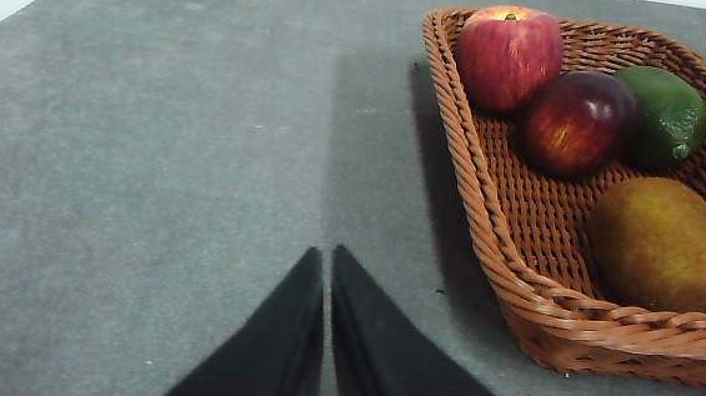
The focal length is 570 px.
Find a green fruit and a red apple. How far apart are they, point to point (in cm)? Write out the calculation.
Green fruit: at (672, 113), depth ≈ 33.4 cm
Red apple: at (509, 44), depth ≈ 35.9 cm
Difference across the image ≈ 9.8 cm
Depth difference = 35.9 − 33.4 = 2.5 cm
Distance = √(difference across the image² + depth difference²) = √(9.8² + 2.5²) = 10.1 cm
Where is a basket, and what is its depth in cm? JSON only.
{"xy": [527, 216], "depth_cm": 31.1}
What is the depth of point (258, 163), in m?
0.34
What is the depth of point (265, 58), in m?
0.46
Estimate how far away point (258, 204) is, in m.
0.31
